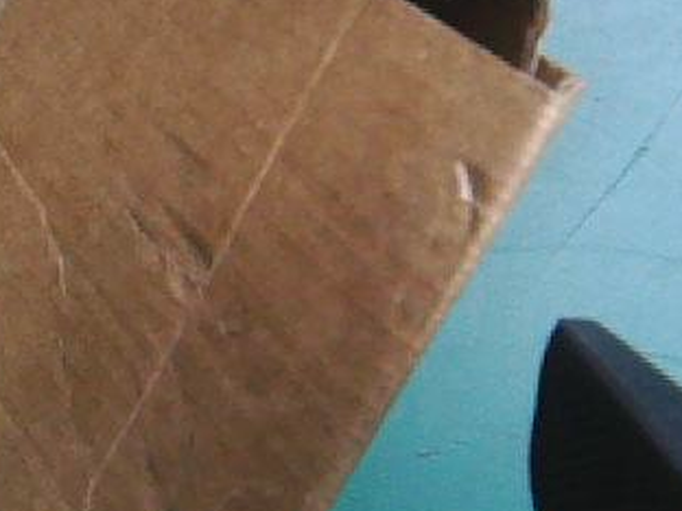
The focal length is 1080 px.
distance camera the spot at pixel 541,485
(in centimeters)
12.5 cm
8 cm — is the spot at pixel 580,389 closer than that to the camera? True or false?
false
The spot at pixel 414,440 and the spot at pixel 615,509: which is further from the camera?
the spot at pixel 414,440
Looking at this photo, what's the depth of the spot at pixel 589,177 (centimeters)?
23.4 cm
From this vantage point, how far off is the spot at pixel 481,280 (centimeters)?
24.0 cm
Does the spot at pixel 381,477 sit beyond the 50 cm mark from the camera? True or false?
false
